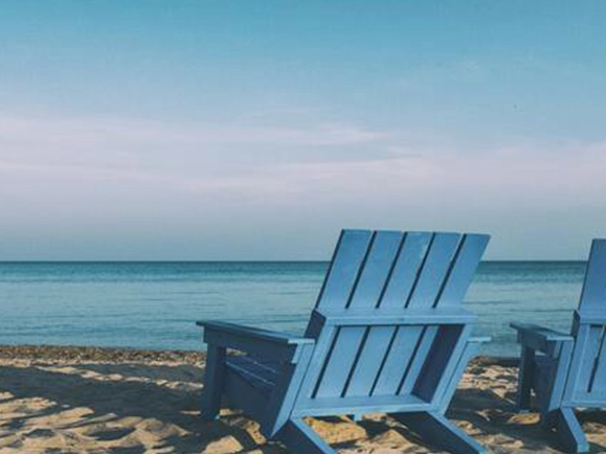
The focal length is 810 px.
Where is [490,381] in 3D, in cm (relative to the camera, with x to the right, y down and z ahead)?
(144, 119, 628)

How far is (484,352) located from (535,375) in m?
6.35

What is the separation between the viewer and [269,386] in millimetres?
3830

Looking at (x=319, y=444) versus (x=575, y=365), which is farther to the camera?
(x=575, y=365)

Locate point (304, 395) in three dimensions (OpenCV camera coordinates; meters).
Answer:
(0.00, 0.77, 3.68)

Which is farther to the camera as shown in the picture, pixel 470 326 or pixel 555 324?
pixel 555 324

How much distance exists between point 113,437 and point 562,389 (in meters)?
2.28

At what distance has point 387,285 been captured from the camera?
12.0ft

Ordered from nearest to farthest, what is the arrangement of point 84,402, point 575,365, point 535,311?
point 575,365
point 84,402
point 535,311

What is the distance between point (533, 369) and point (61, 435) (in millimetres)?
2705

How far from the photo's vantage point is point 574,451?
391cm

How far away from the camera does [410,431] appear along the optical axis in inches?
164

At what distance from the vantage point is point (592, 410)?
4.86 m

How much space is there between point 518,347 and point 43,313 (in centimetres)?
1127

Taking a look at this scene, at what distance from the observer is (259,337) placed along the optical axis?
372cm

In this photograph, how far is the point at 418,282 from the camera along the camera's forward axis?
3.73 meters

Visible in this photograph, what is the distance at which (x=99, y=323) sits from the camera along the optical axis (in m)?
15.5

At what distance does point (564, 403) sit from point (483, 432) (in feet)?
1.55

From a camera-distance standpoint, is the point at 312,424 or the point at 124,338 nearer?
the point at 312,424

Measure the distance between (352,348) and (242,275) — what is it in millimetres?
46976

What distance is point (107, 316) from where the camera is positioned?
1720cm

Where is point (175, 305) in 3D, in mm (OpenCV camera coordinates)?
(-3331, 2063, 20824)

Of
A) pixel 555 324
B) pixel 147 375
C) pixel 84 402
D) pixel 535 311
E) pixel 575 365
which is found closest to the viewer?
pixel 575 365
